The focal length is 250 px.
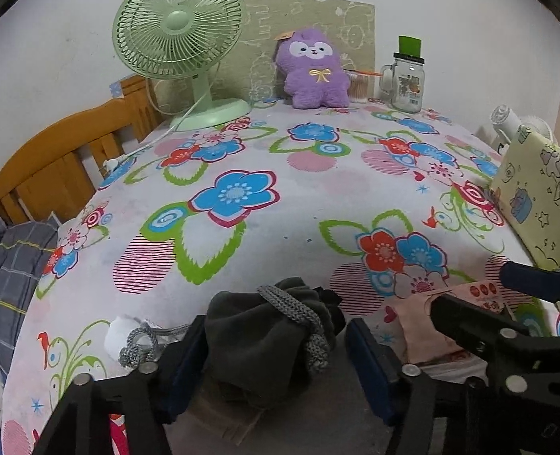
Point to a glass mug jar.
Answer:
[407, 81]

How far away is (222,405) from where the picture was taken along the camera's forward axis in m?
0.085

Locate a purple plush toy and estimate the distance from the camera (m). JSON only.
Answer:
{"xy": [312, 71], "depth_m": 0.417}

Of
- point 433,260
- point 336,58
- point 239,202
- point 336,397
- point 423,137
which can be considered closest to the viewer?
point 336,397

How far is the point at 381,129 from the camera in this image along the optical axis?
0.351 meters

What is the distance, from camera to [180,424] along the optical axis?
0.083m

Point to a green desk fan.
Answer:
[181, 49]

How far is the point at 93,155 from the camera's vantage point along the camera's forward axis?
53.6cm

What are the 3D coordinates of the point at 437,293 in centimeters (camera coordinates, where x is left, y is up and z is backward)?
(-9.4, -3.7, -12.1)

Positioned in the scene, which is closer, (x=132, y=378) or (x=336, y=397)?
(x=132, y=378)

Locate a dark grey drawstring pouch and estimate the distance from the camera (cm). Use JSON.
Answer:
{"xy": [267, 336], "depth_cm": 8.5}

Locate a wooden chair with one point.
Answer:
(55,165)

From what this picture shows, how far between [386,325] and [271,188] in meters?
0.156

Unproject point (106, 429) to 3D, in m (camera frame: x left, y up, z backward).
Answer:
(0.056, -0.062, -0.042)

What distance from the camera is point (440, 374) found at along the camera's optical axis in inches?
3.59

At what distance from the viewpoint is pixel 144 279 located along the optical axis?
0.156 meters

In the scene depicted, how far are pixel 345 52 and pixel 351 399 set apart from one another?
677 millimetres

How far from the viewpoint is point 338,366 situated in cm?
10.5

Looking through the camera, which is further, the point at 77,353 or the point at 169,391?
the point at 77,353

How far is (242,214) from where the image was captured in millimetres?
201

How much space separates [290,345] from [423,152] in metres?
0.319

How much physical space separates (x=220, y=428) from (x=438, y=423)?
0.106 metres
